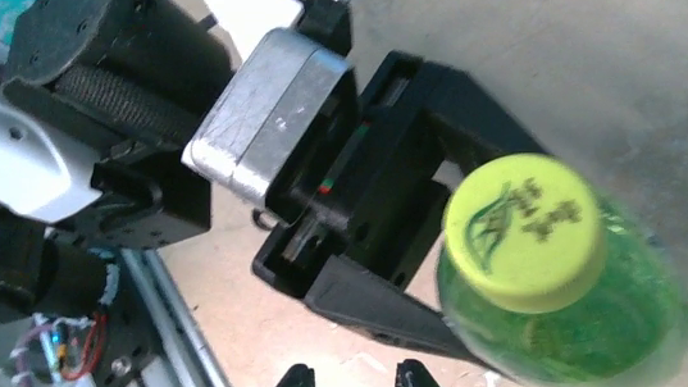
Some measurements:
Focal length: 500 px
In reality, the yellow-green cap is 29 mm wide.
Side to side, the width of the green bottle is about 53 mm.
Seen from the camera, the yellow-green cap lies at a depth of 94 mm.
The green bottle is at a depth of 92 mm.
